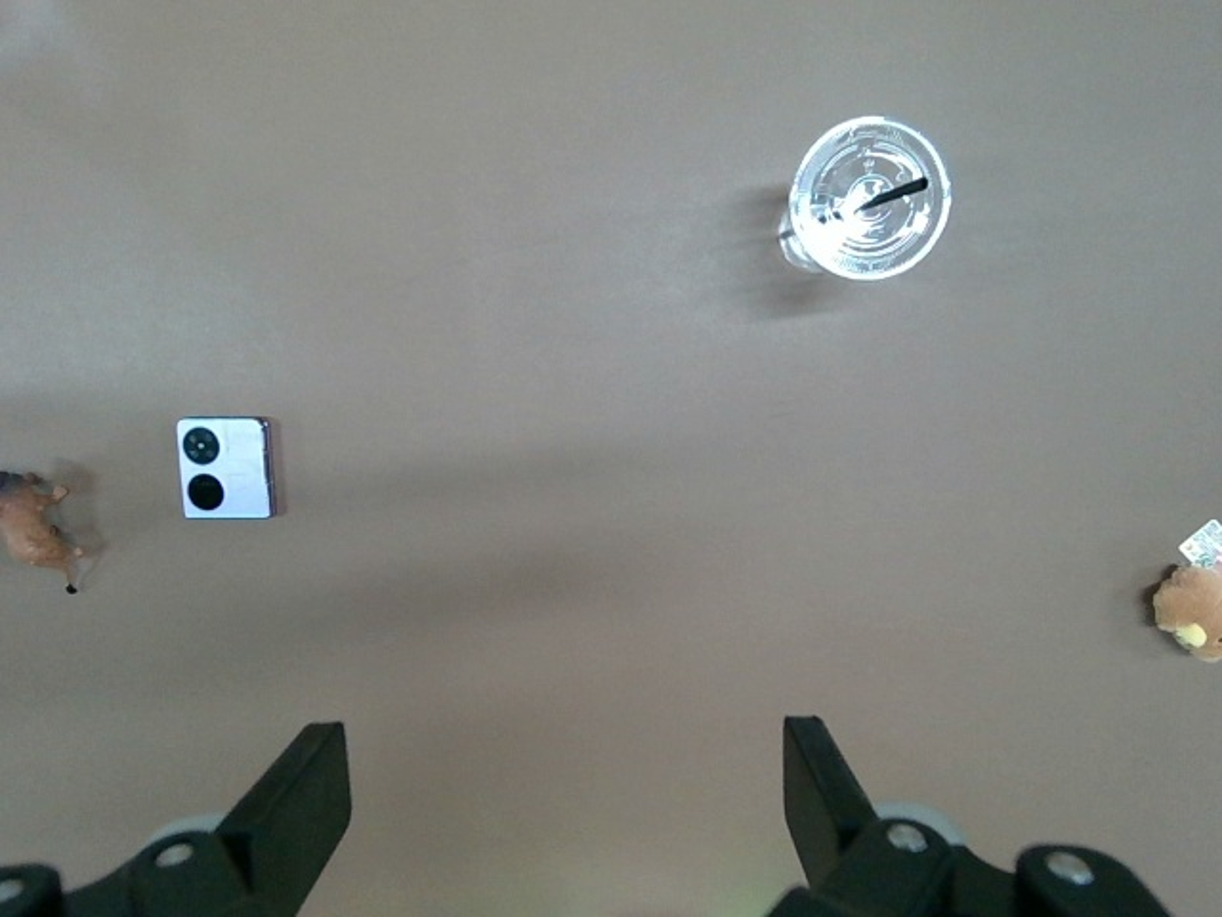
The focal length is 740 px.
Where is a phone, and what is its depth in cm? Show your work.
Position in the image: (230, 469)
Edges: (227, 417), (227, 518)
Apparent span = 518 - 417 = 101 px
True span: about 8.7 cm
Distance = focal length * true span / apparent span = 740 * 8.7 / 101 = 63.7 cm
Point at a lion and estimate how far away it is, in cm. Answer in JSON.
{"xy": [33, 518], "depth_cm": 62.3}
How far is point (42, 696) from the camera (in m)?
0.683
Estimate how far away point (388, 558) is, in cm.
64.7
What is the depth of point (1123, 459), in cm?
60.6
